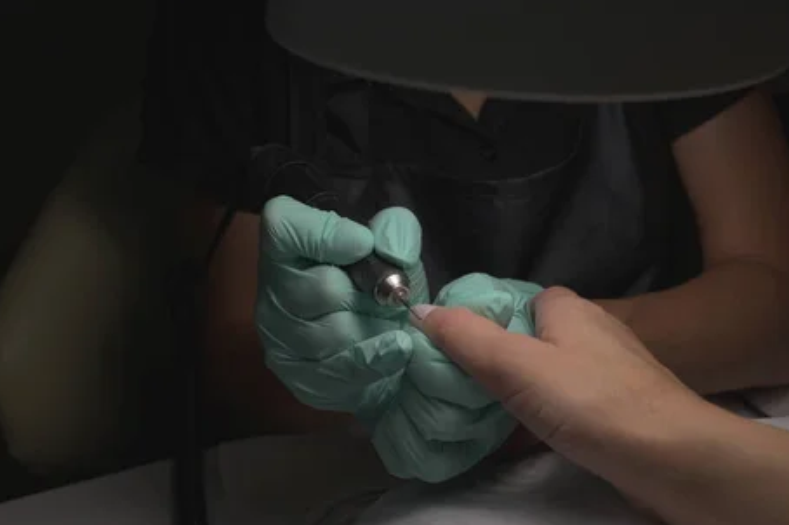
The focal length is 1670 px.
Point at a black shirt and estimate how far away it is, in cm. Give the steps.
Location: (256, 87)
Opposite edges: (152, 40), (663, 160)
Apparent span = sqrt((663 - 152)**2 + (160 - 40)**2) = 525 px
True span ~ 39.1 cm
Depth = focal length * true span / apparent span = 1670 * 39.1 / 525 = 124.4 cm
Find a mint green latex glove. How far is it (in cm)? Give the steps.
Location: (332, 306)
Opposite edges: (318, 211), (351, 412)
Apparent span = sqrt((351 - 318)**2 + (412 - 211)**2) = 204 px
True span ~ 12.4 cm
Depth = focal length * true span / apparent span = 1670 * 12.4 / 204 = 101.5 cm
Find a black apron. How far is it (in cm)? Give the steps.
Location: (499, 216)
Opposite edges: (291, 139), (663, 251)
Apparent span = sqrt((663 - 291)**2 + (251 - 139)**2) = 388 px
True span ~ 30.0 cm
Depth = focal length * true span / apparent span = 1670 * 30.0 / 388 = 129.1 cm
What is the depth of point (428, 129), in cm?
125.7
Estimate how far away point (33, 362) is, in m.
1.218
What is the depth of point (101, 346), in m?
1.254
